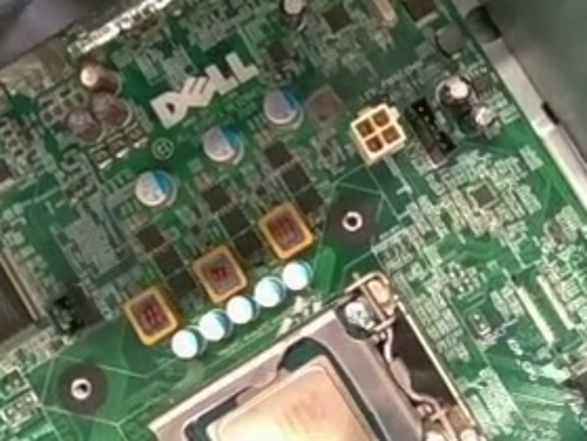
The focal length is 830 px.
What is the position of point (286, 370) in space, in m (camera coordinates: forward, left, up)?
(0.195, 0.001, -0.035)

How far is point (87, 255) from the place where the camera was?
8.02 inches

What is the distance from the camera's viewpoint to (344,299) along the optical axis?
0.198 m

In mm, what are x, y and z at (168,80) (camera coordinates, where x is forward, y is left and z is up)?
(205, 30, 34)

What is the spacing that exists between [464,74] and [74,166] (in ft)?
0.322

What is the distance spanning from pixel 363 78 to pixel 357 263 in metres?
0.045

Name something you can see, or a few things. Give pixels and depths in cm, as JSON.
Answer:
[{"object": "green circuit board", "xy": [72, 301], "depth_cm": 20.0}]

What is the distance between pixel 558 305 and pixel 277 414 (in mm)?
72

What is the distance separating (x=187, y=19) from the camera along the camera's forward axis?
8.10 inches

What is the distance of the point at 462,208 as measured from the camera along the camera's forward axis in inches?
7.90

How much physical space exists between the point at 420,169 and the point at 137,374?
0.276 ft

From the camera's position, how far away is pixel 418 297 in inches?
7.87

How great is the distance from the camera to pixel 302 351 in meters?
0.195

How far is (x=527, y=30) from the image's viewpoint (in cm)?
19.2

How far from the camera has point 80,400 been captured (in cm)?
20.2
